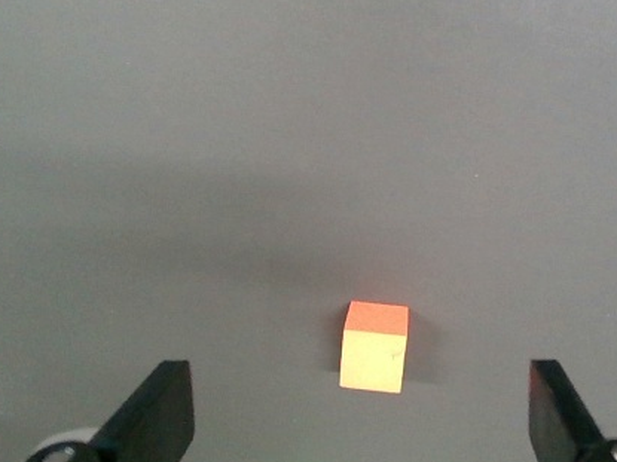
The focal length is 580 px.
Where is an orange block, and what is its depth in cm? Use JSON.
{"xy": [375, 327], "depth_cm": 55.9}
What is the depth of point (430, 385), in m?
0.616
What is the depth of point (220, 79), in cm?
55.0
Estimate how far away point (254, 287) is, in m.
0.599
